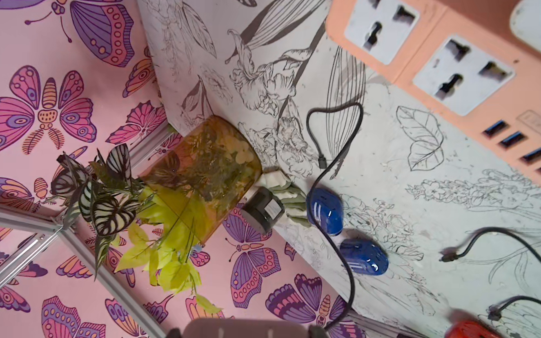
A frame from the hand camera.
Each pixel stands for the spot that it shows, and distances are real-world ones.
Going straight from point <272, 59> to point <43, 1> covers 312 mm.
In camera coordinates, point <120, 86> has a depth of 561 mm.
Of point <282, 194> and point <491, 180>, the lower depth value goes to point <491, 180>.
